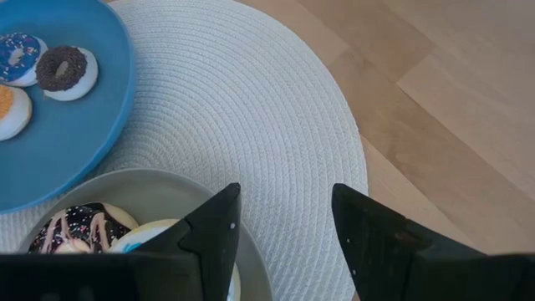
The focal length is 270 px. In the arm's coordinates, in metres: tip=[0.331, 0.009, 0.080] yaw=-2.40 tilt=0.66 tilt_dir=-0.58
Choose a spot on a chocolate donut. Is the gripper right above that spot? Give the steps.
Chocolate donut: pixel (84, 229)
Spot straight below the gripper: (306, 211)
Gap right in the picture ≈ -0.141 m
Gap up in the picture ≈ -0.013 m
Picture right, in the arm's axes = (cos(yaw), sin(yaw)) = (cos(-2.40), sin(-2.40)) = (-0.737, -0.675)
Picture up, in the arm's axes = (-sin(yaw), cos(yaw)) = (0.675, -0.737)
Move = gap right · picture right + gap up · picture up = -0.141 · (-0.737, -0.675) + (-0.013) · (0.675, -0.737) = (0.095, 0.105) m
New position = tip + move = (0.331, 0.009) + (0.095, 0.105) = (0.426, 0.114) m
Distance to move = √(0.095² + 0.105²) = 0.142 m
Lined up (within 0.02 m)? 0.142 ≥ 0.02, so no
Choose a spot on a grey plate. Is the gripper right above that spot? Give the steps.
Grey plate: pixel (156, 195)
Spot straight below the gripper: (306, 211)
Gap right in the picture ≈ -0.110 m
Gap up in the picture ≈ 0.012 m
Picture right, in the arm's axes = (cos(yaw), sin(yaw)) = (cos(-2.40), sin(-2.40)) = (-0.737, -0.675)
Picture up, in the arm's axes = (-sin(yaw), cos(yaw)) = (0.675, -0.737)
Move = gap right · picture right + gap up · picture up = -0.110 · (-0.737, -0.675) + 0.012 · (0.675, -0.737) = (0.089, 0.065) m
New position = tip + move = (0.331, 0.009) + (0.089, 0.065) = (0.420, 0.074) m
Distance to move = √(0.089² + 0.065²) = 0.110 m
Lined up (within 0.02 m)? 0.110 ≥ 0.02, so no
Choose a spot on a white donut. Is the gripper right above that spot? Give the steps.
White donut: pixel (15, 103)
Spot straight below the gripper: (306, 211)
Gap right in the picture ≈ -0.234 m
Gap up in the picture ≈ 0.087 m
Picture right, in the arm's axes = (cos(yaw), sin(yaw)) = (cos(-2.40), sin(-2.40)) = (-0.737, -0.675)
Picture up, in the arm's axes = (-sin(yaw), cos(yaw)) = (0.675, -0.737)
Move = gap right · picture right + gap up · picture up = -0.234 · (-0.737, -0.675) + 0.087 · (0.675, -0.737) = (0.231, 0.094) m
New position = tip + move = (0.331, 0.009) + (0.231, 0.094) = (0.562, 0.103) m
Distance to move = √(0.231² + 0.094²) = 0.249 m
Lined up (within 0.02 m)? 0.249 ≥ 0.02, so no
